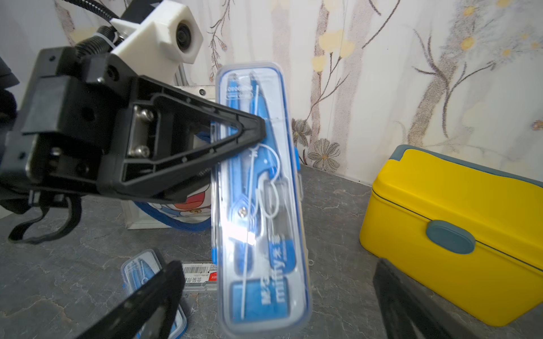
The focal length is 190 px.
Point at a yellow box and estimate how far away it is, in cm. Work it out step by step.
Position in the image: (428, 187)
Opposite edges: (443, 296), (479, 166)
Size in the image = sqrt((479 - 443)^2 + (296 - 166)^2) = 135 px
True size ≈ 19.4 cm
Distance = focal length * true size / size in the image = 190 * 19.4 / 135 = 27.3 cm
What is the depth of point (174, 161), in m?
0.106
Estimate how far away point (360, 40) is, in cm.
42.4
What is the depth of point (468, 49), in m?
0.342
